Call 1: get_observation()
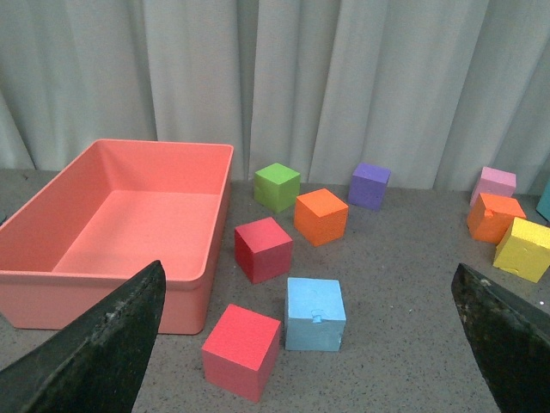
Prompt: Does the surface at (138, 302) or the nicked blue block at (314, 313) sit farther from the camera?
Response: The nicked blue block at (314, 313)

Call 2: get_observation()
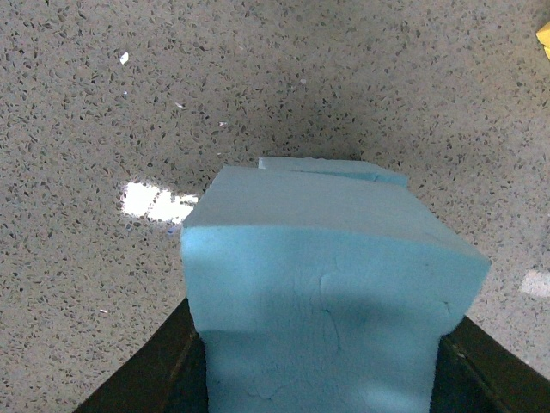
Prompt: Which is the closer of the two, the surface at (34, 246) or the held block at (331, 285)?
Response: The held block at (331, 285)

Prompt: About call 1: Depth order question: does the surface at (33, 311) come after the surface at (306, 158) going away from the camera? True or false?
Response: False

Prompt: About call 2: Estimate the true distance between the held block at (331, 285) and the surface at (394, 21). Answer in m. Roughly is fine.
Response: 0.17 m

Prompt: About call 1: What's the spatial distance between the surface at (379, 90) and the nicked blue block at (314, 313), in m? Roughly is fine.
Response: 0.45 m

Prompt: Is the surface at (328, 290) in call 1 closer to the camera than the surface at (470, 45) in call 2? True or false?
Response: False

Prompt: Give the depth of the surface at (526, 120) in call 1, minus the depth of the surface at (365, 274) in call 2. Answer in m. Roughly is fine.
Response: 0.59 m

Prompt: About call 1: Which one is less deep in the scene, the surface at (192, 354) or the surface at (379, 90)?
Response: The surface at (192, 354)

